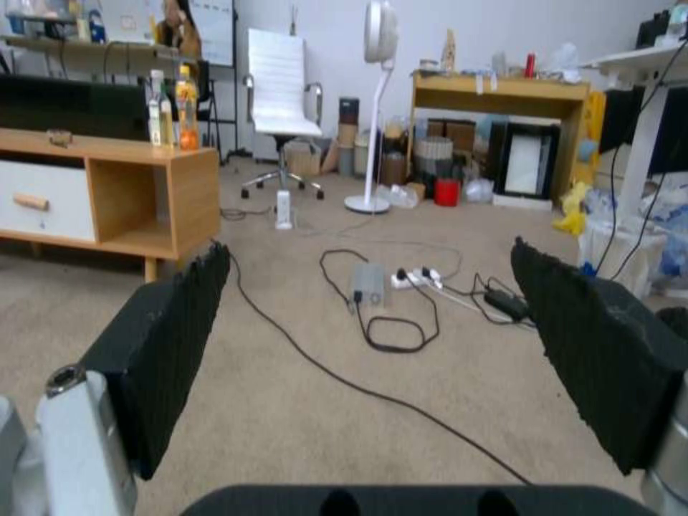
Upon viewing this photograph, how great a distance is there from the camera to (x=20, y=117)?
1.415 m

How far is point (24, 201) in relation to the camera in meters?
1.165

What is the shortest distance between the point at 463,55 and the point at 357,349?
3.438 m

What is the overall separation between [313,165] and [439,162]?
118.5 centimetres

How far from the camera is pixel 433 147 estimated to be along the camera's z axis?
9.979 ft

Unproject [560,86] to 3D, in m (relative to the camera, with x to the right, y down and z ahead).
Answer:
(1.806, -1.087, 2.933)

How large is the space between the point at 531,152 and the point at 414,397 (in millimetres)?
2604

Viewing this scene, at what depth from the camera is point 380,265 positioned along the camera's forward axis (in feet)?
4.922

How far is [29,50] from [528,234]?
370.0 cm

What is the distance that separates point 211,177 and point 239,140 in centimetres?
313.0

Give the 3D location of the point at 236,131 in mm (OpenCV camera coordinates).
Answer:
(-1294, -1133, 4152)

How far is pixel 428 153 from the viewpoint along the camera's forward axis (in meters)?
3.059

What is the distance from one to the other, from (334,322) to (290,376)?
0.286m

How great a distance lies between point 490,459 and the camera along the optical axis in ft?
2.494

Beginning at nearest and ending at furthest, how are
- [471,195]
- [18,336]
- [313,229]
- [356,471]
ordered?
[356,471] → [18,336] → [313,229] → [471,195]

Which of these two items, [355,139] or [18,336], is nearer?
[18,336]

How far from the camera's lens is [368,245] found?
1850 mm

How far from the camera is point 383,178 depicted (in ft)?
9.786

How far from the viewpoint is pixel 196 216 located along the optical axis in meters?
1.214

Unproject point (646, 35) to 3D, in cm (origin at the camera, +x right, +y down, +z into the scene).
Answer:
(306.3, -170.2, 356.2)

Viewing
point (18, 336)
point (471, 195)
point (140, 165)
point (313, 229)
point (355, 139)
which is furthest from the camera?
point (355, 139)

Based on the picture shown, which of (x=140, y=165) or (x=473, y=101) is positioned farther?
(x=473, y=101)

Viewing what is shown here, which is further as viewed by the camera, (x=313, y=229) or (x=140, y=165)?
(x=313, y=229)
